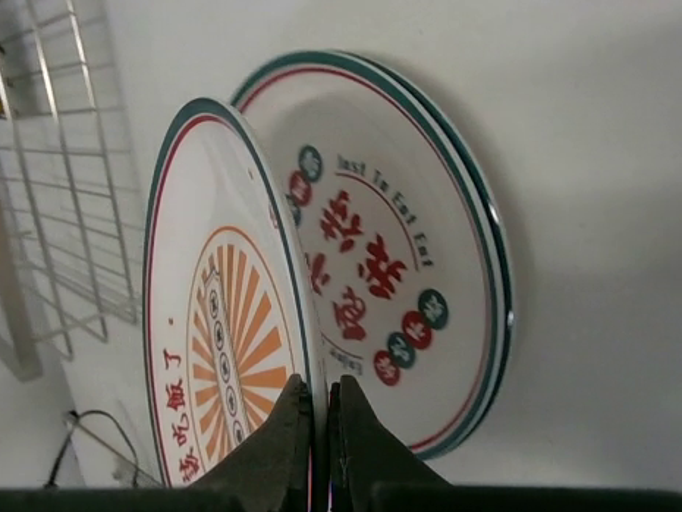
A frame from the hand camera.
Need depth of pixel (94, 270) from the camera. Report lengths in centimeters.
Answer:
54.9
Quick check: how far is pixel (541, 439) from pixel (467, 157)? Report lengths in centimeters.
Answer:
10.7
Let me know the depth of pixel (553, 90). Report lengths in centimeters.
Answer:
17.8
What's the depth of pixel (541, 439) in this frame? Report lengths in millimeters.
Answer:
210
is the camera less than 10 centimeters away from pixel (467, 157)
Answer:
no
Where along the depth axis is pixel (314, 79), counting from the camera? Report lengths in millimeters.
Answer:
221
